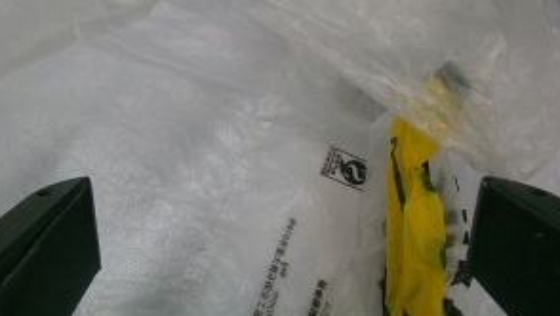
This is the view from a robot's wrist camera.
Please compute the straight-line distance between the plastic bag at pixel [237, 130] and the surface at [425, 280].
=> About 99mm
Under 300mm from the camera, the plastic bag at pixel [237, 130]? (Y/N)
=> Y
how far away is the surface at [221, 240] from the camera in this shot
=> About 168mm
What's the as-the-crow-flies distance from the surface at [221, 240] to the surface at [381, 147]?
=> About 90mm
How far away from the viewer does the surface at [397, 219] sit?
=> About 157mm
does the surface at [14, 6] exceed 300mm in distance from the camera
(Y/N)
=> N
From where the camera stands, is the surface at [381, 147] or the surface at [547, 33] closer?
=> The surface at [547, 33]
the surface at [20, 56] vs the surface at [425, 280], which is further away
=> The surface at [20, 56]
